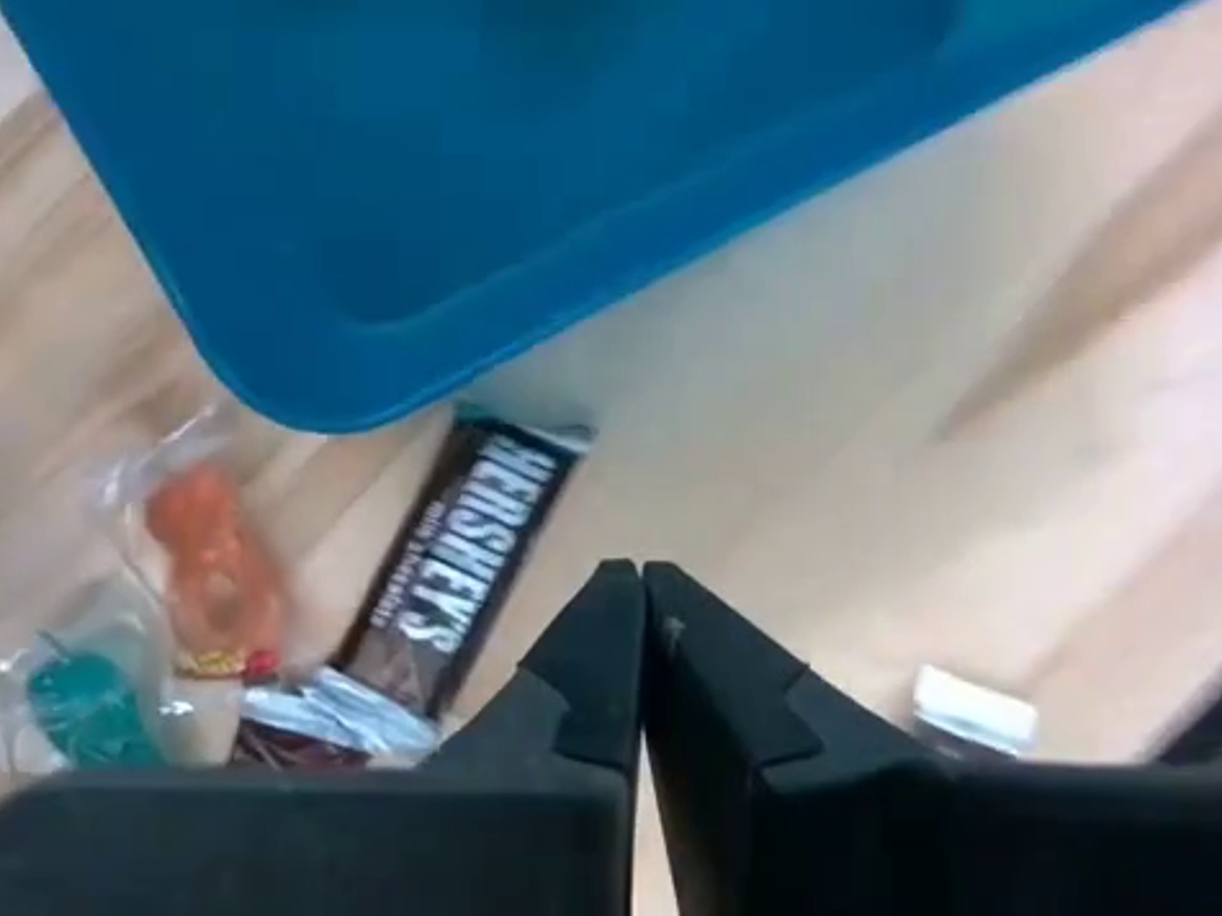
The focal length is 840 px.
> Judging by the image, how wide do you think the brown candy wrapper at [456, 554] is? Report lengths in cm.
2.8 cm.
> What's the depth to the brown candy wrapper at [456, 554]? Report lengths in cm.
19.4 cm.
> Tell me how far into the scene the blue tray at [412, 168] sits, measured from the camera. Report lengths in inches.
6.9 in.
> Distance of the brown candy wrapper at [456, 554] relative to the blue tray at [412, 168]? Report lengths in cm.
8.6 cm.
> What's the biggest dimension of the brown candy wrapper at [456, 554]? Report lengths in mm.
71 mm.
